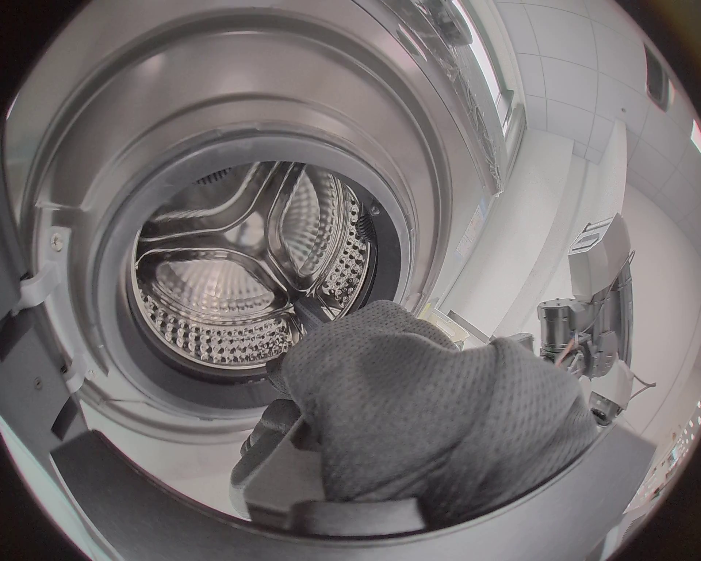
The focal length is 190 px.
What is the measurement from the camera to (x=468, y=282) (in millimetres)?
1896

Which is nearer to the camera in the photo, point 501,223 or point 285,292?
point 285,292

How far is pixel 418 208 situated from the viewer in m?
0.192

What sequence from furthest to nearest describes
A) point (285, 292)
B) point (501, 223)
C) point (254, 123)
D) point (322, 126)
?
point (501, 223), point (285, 292), point (322, 126), point (254, 123)

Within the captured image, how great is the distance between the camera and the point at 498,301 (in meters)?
1.690

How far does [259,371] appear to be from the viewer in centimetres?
25.9

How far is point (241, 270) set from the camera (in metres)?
0.394

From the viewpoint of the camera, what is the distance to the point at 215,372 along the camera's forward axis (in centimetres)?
21.0

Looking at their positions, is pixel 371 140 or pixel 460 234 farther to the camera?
pixel 460 234

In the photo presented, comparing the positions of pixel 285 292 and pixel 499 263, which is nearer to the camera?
pixel 285 292

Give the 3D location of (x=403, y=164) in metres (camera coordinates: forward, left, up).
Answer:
(0.151, -0.048, 0.104)

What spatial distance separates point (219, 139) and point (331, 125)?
0.069 metres

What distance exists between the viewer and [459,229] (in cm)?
26.1

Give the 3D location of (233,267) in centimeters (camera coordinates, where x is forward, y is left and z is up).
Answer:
(37.8, 25.8, 2.8)

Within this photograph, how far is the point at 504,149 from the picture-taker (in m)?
0.236

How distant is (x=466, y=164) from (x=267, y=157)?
22.6 centimetres

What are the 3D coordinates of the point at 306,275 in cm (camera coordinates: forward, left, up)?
(50.6, 11.7, 1.3)

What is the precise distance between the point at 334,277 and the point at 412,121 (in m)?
0.408

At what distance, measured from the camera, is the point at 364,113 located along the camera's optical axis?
108 millimetres

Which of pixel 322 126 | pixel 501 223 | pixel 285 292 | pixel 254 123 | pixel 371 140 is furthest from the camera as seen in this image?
pixel 501 223

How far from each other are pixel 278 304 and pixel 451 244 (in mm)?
421

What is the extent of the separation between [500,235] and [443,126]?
209.3 cm

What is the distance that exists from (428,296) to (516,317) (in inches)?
84.88
